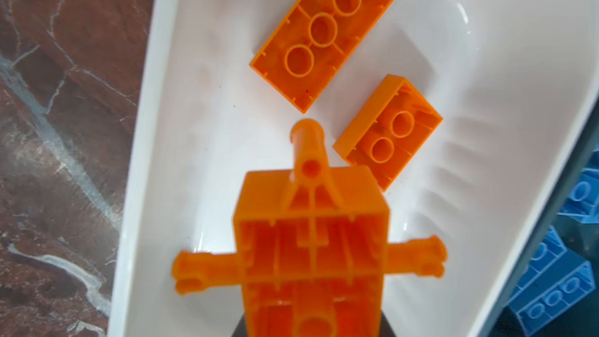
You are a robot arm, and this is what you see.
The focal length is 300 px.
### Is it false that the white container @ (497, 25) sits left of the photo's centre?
yes

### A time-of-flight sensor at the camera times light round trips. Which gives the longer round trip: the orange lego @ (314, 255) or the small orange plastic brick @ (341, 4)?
the small orange plastic brick

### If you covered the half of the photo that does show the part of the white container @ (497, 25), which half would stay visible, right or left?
left

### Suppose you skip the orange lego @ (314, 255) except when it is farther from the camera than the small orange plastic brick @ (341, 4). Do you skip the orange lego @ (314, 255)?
yes

